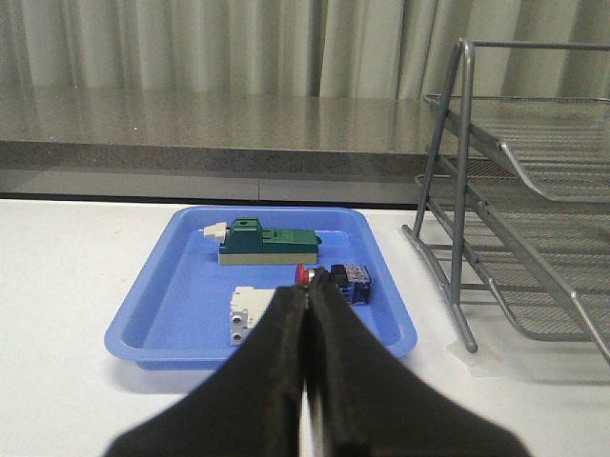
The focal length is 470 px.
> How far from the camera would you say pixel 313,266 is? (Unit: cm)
57.1 centimetres
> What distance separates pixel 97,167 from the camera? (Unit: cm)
73.0 centimetres
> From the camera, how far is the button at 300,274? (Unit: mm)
523 millimetres
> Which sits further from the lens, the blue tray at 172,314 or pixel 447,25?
pixel 447,25
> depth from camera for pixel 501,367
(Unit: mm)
413 millimetres
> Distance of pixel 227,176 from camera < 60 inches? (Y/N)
Y
